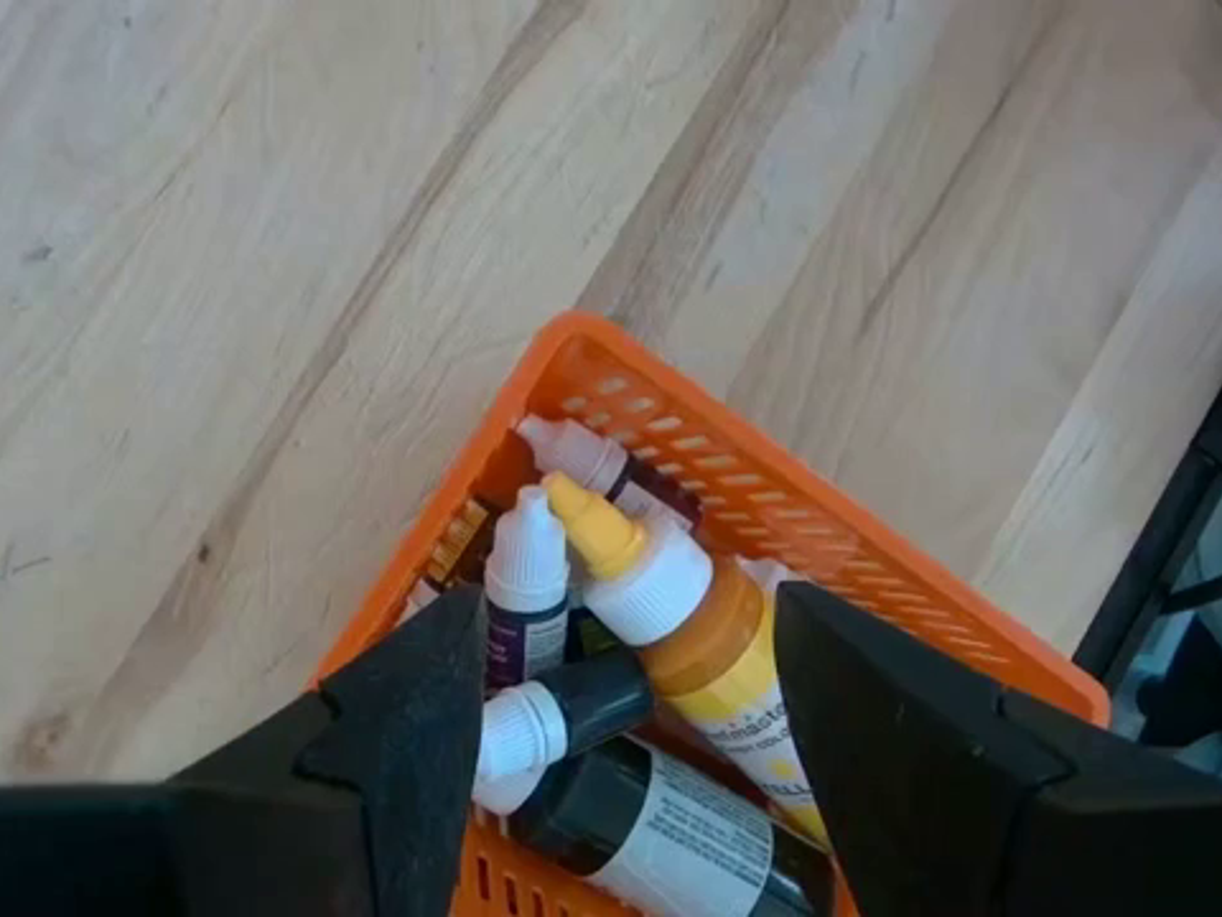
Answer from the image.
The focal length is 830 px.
Prompt: What would you say the width of the white cap near (528, 564) is?
Response: roughly 0.6 inches

Prompt: Please, the length of the white cap near (528, 564)?
Response: roughly 1.0 inches

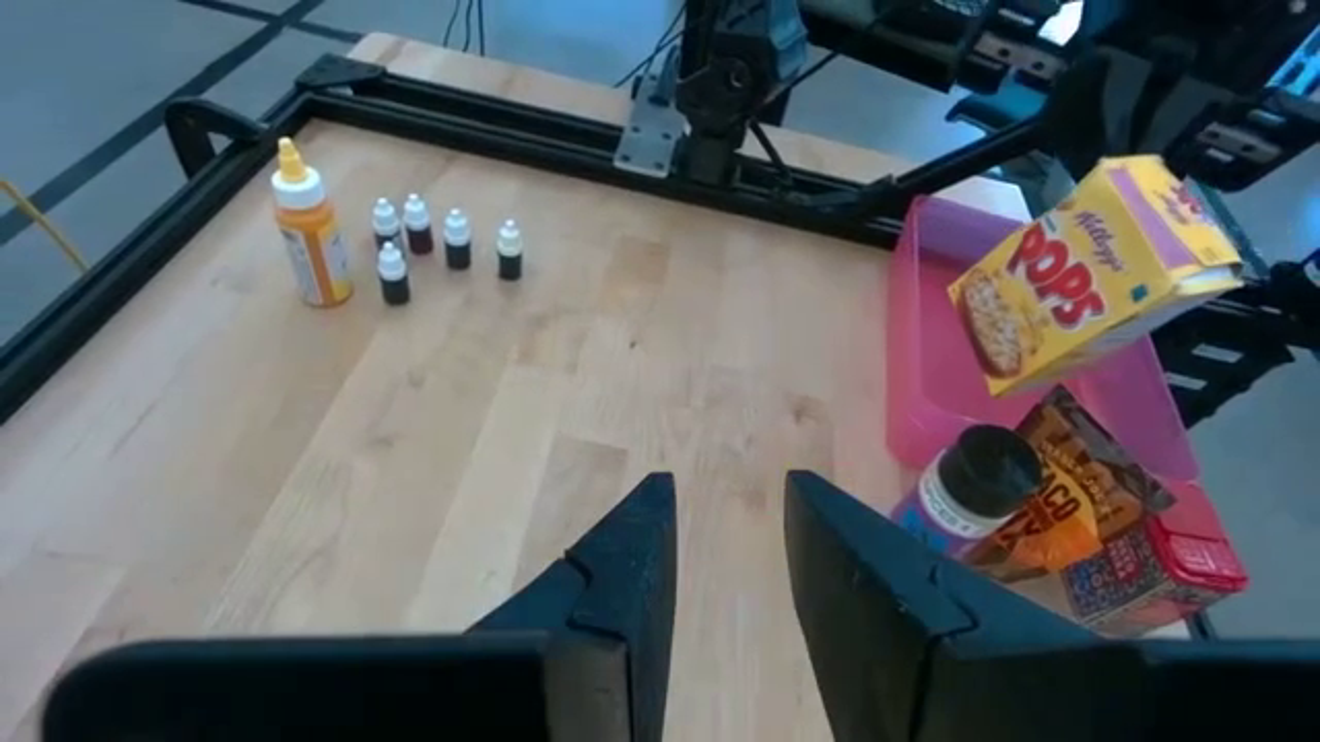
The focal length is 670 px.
Prompt: What would you say the width of the orange bottle near (304, 213) is?
Response: roughly 1.3 inches

Prompt: Please, the length of the orange bottle near (304, 213)?
Response: roughly 4.4 inches

